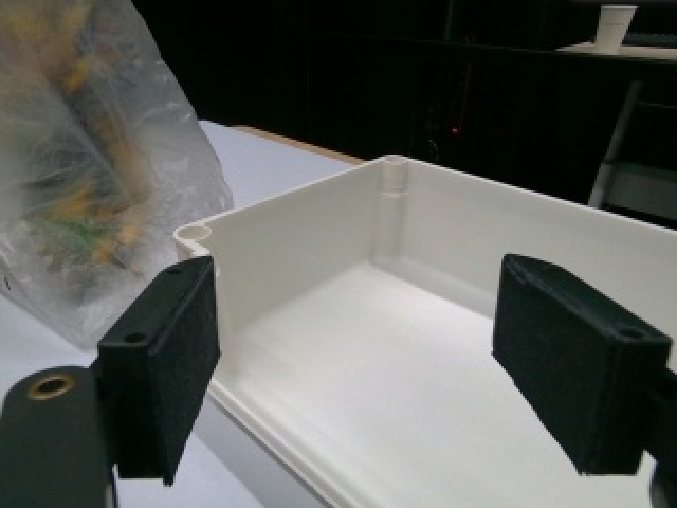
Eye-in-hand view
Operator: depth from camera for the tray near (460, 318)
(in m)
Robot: 0.315 m
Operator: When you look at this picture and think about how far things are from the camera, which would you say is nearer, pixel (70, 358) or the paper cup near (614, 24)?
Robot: Pixel (70, 358)
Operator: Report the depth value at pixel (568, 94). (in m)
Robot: 1.713 m
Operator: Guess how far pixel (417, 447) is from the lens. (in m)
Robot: 0.225 m
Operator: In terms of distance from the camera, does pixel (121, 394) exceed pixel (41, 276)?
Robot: No
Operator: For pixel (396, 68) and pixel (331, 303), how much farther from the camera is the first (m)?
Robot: 1.285 m
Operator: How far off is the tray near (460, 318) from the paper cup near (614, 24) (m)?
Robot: 1.176 m
